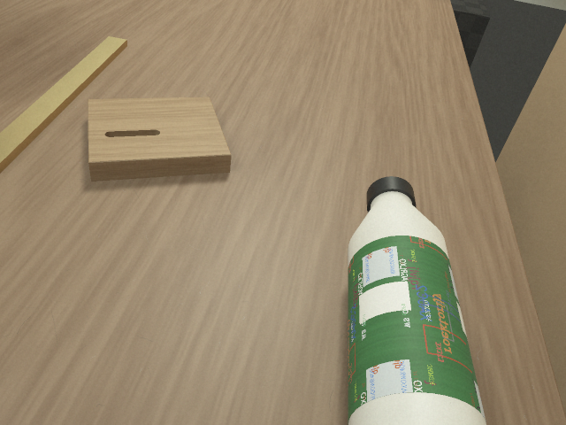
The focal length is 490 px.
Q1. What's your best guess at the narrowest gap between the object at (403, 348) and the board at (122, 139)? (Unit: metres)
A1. 0.100

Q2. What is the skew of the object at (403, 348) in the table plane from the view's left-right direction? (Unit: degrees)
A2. 84

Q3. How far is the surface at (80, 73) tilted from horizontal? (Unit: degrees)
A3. 0

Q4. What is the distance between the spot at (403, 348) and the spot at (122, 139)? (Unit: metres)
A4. 0.241

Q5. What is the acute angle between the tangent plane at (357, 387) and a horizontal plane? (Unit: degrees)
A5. 73

